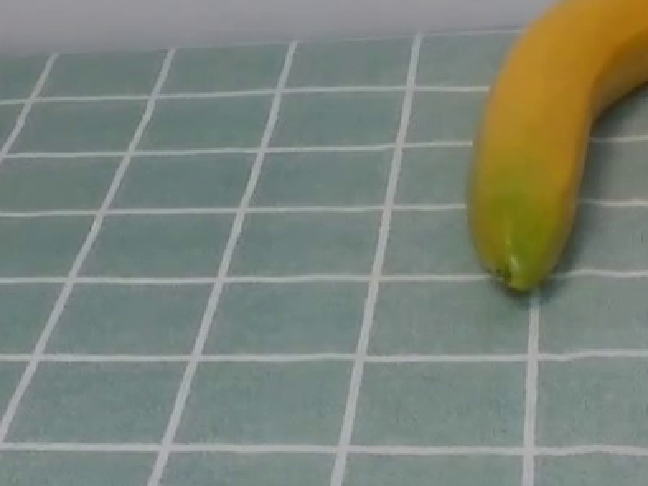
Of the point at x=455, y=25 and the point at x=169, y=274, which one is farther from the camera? It would be the point at x=455, y=25.
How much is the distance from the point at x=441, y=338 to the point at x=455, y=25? It's about 18.8 cm.
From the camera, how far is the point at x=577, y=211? Maybe 45.2 cm.
